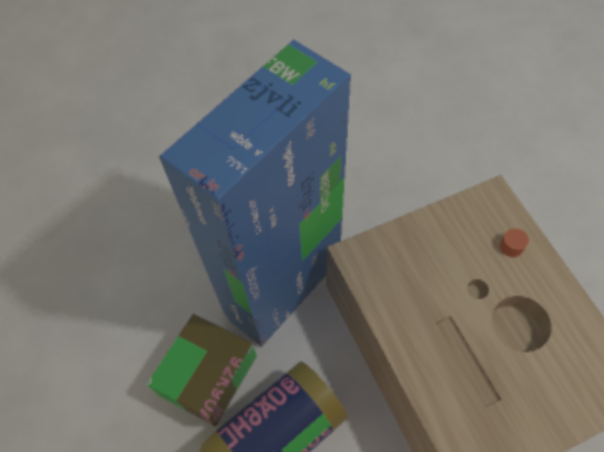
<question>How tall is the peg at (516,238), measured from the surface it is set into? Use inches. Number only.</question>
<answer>0.5</answer>
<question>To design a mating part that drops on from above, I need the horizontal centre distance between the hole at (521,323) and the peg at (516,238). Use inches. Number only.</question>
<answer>2.5</answer>
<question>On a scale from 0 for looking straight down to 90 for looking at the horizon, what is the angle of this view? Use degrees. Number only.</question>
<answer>30</answer>
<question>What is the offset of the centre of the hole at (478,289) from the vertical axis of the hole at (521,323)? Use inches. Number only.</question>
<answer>1.6</answer>
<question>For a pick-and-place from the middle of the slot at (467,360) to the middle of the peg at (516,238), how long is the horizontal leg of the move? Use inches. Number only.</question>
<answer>4.1</answer>
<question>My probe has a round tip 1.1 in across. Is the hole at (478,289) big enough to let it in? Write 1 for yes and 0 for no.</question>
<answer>0</answer>
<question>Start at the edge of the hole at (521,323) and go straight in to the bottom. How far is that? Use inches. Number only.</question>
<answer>0.8</answer>
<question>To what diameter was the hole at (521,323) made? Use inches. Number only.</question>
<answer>1.8</answer>
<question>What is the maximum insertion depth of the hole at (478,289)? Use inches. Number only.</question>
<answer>0.4</answer>
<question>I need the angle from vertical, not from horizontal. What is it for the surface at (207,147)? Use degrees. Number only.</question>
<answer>90</answer>
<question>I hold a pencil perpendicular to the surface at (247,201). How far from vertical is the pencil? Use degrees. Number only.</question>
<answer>90</answer>
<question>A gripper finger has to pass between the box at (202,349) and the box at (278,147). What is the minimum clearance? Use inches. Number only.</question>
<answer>0.4</answer>
